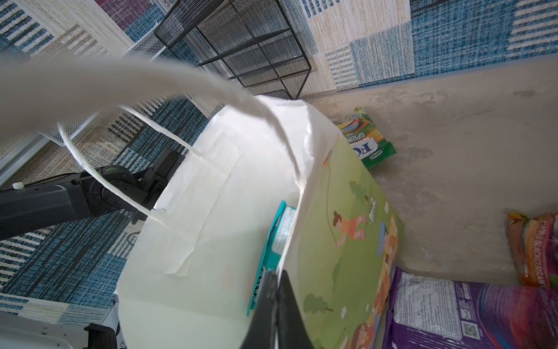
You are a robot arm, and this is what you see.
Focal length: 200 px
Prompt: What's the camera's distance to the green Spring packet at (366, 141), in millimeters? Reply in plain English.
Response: From the viewpoint of this photo, the green Spring packet at (366, 141) is 380 millimeters away.

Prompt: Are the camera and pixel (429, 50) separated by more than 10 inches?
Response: yes

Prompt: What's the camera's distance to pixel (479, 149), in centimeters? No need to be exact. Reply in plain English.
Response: The estimated depth of pixel (479, 149) from the camera is 30 centimeters.

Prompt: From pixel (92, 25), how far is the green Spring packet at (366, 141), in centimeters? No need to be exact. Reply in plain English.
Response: The Euclidean distance from pixel (92, 25) to the green Spring packet at (366, 141) measures 76 centimeters.

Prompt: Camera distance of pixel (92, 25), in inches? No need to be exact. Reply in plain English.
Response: From where the picture was taken, pixel (92, 25) is about 21 inches away.

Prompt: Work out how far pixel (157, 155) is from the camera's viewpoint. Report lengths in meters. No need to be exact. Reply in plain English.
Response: In camera coordinates, pixel (157, 155) has a depth of 0.68 meters.

